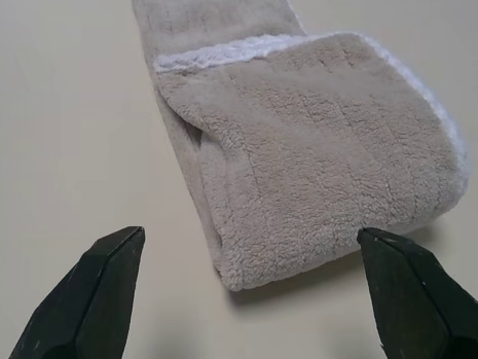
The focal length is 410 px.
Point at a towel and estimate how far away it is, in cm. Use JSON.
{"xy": [309, 140], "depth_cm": 14.1}
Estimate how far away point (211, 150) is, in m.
0.150
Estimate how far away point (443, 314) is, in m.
0.077
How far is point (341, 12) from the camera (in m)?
0.277
